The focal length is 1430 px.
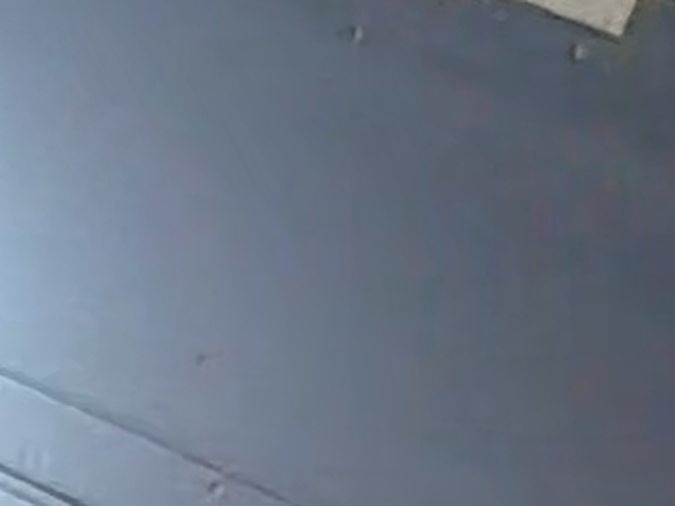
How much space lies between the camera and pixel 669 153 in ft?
3.638

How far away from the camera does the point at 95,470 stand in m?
1.056

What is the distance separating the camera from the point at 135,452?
41.31 inches

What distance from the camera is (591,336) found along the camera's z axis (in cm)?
106.7

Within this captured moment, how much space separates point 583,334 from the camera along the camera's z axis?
1.070 metres

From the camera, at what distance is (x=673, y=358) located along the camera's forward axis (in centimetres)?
105.9

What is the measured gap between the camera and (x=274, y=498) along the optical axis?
40.53 inches

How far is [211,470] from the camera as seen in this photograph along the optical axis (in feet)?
3.404

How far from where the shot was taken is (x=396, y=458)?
105.0 centimetres
